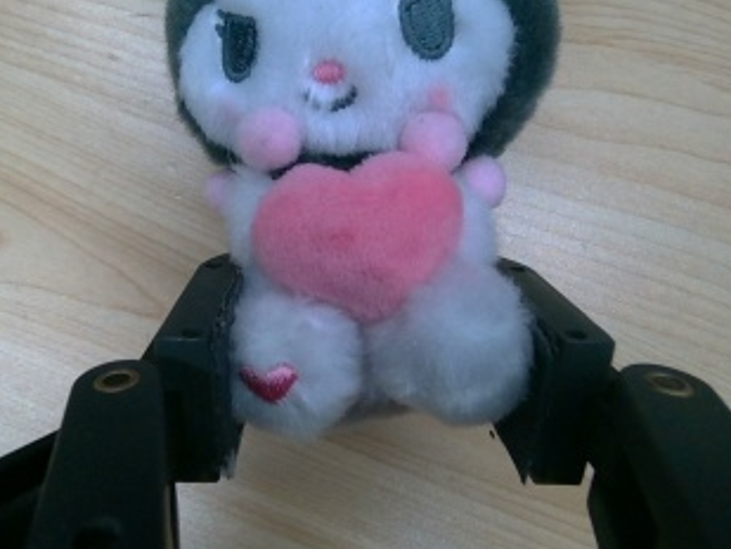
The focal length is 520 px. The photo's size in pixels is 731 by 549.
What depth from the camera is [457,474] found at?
0.145 m

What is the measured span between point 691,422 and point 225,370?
6.0 centimetres

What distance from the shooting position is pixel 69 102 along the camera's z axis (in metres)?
0.139

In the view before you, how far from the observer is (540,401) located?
0.077m

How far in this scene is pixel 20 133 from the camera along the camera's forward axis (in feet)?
0.446

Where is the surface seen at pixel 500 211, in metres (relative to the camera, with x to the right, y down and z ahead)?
(0.040, -0.019, 0.158)

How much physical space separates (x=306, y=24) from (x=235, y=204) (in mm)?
26

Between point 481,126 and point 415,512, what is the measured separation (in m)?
0.110

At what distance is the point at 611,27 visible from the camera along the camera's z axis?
6.87 inches

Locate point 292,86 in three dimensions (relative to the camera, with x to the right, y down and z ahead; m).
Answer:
(-0.010, -0.025, 0.068)

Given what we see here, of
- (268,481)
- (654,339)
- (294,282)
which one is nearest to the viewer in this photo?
(294,282)

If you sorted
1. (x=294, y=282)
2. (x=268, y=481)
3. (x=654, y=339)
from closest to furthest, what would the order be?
(x=294, y=282) < (x=268, y=481) < (x=654, y=339)

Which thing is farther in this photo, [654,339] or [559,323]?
[654,339]

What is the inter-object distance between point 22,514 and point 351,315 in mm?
47

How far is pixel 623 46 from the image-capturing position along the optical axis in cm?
17.4

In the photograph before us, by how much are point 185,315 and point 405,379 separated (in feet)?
0.114

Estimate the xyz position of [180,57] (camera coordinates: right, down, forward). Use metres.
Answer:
(-0.028, -0.032, 0.075)

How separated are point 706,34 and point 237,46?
0.581ft

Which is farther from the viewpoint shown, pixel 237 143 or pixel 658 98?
pixel 658 98

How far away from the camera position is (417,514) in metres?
0.142

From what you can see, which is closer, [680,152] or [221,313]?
[221,313]

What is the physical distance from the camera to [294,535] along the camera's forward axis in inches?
5.32

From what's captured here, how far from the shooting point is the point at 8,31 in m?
0.139
